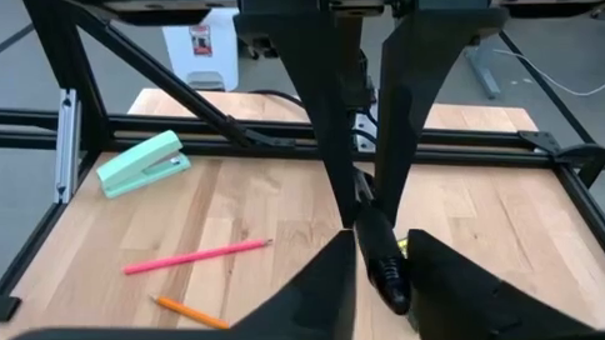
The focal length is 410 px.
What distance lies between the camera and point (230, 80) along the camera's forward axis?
7.494 feet

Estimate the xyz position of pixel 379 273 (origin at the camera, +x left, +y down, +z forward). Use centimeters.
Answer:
(-1.9, 2.6, 9.9)

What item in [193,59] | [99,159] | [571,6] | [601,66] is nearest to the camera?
[571,6]

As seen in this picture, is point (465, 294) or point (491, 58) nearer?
point (465, 294)

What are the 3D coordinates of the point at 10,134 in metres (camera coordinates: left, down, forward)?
(0.437, -0.053, 0.649)

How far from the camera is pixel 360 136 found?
642mm

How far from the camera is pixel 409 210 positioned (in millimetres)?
558

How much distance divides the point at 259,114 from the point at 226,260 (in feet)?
0.98

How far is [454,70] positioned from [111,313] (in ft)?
8.86

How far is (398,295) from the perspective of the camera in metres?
0.09

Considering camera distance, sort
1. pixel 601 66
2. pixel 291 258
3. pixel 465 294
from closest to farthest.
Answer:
pixel 465 294 → pixel 291 258 → pixel 601 66

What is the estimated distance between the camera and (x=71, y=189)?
0.57 meters

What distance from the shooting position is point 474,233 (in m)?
0.53

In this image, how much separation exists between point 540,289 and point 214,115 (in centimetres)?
49.1

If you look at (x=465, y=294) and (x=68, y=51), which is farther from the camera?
(x=68, y=51)

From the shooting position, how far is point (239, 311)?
444 mm

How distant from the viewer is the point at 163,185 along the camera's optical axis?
59.2 centimetres

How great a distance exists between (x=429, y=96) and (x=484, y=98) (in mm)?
2579

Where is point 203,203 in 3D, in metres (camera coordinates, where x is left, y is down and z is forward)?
(0.133, 0.045, 0.565)

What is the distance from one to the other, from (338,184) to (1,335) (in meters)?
0.45

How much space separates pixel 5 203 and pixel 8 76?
3.576ft

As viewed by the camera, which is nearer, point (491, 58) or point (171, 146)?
point (171, 146)

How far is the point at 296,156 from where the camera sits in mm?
634
